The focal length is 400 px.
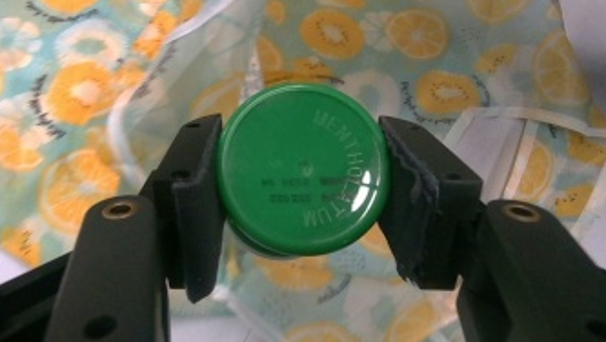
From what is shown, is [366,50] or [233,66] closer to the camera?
[233,66]

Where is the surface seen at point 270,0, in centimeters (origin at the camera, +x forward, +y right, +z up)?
(30.3, -2.5, 12.9)

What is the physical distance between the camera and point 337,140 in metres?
0.083

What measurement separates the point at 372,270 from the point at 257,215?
16.2cm

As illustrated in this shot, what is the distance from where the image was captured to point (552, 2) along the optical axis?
0.891 ft

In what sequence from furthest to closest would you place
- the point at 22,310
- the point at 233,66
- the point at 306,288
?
the point at 306,288
the point at 233,66
the point at 22,310

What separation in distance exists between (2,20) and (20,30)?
0.013m

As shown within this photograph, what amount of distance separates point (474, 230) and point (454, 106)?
21.9cm

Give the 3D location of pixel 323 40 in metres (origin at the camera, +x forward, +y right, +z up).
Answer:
(0.295, 0.014, 0.095)

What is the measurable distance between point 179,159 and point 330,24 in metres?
0.255

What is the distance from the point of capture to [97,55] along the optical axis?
25.4 cm

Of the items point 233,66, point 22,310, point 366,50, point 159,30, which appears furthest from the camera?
point 366,50

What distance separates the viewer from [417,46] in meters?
0.307

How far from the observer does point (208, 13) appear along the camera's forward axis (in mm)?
143

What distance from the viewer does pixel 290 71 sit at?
0.915 feet

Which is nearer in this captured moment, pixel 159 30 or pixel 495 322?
pixel 495 322

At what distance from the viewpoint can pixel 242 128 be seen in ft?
0.265

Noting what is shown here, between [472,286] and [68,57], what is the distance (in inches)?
10.70

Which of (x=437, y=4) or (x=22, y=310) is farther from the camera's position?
(x=437, y=4)

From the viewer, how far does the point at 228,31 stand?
0.146 metres

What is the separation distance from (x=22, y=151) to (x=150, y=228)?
0.206m

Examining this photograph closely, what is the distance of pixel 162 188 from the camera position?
0.228 ft

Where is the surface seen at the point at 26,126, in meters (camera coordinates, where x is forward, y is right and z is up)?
(0.224, -0.165, 0.027)
